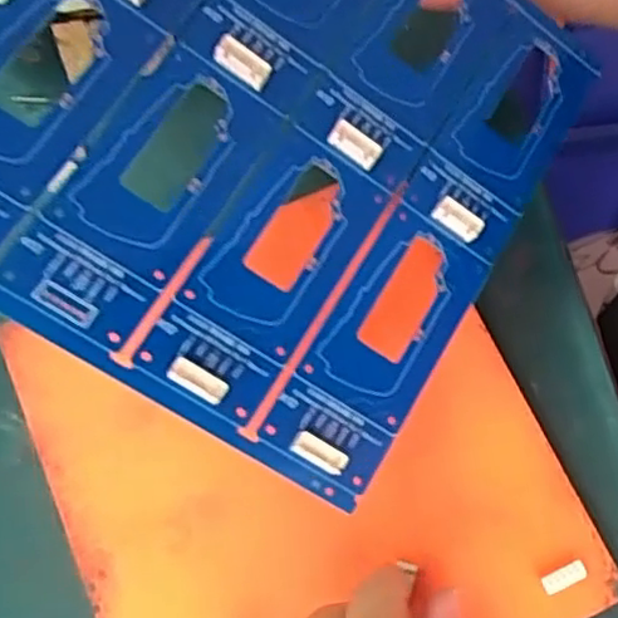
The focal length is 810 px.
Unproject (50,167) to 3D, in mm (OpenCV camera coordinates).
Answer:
(-68, -38, 243)

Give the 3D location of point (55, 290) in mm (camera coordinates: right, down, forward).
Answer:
(-66, -4, 238)

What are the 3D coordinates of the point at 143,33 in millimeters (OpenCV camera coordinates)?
(-46, -80, 257)

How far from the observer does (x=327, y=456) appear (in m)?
0.24

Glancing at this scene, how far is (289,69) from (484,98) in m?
0.07

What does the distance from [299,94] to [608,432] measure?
0.16 m

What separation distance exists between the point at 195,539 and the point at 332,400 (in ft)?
0.26

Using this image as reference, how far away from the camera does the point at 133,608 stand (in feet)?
0.93

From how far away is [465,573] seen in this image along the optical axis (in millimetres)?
266

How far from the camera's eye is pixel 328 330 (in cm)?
25.2

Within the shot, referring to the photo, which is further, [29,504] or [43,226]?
[29,504]

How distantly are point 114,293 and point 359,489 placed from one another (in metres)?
0.09

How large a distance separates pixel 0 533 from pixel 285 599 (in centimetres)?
11.7

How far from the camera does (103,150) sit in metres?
0.25

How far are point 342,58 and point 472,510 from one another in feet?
0.52

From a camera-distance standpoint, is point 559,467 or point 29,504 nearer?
point 559,467

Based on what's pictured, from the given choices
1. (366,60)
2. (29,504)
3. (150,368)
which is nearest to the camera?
(150,368)

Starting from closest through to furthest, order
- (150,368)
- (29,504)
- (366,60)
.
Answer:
(150,368) < (366,60) < (29,504)

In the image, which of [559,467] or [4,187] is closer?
[4,187]

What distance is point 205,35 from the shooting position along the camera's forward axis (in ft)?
0.86

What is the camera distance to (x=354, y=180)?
26.3cm

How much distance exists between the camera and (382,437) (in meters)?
0.25

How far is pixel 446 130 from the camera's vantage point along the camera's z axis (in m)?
0.27
